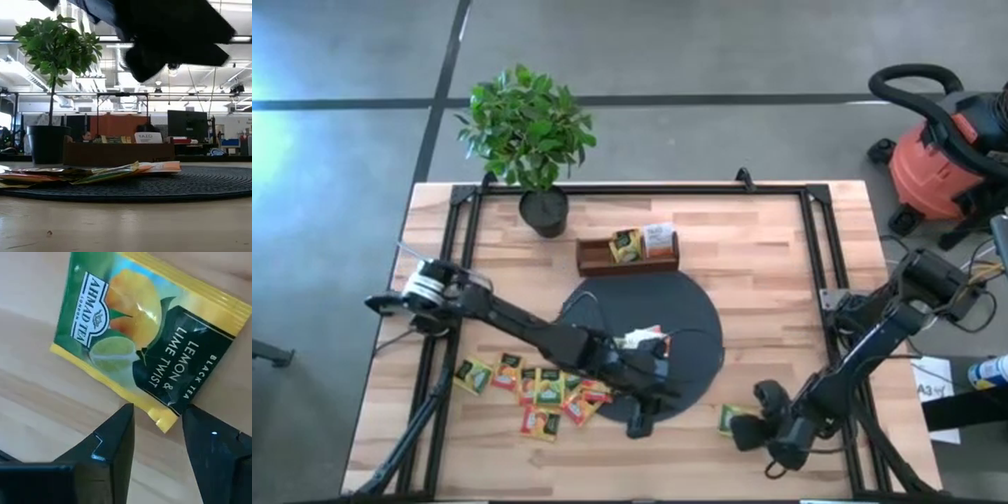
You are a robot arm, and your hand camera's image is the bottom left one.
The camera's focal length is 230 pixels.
The end effector reaches the lone lemon-and-lime tea sachet at (150, 340) with its fingertips after moving 0.7 centimetres to the left, 3.7 centimetres up and 0.3 centimetres back.
